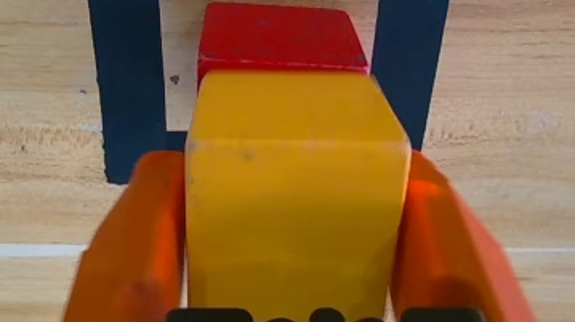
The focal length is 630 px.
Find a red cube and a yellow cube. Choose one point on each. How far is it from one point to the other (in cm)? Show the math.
Red cube: at (247, 36), depth: about 15.1 cm
Yellow cube: at (297, 156), depth: about 11.0 cm
Offset in the image plane: about 2.9 cm
Depth offset = 15.1 - 11.0 = 4.1 cm
Straight-line distance = sqrt(offset in the image plane^2 + depth offset^2) = sqrt(2.9^2 + 4.1^2) = 5.0 cm
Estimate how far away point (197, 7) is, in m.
0.177
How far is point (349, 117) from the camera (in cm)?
11.9
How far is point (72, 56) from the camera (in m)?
0.185
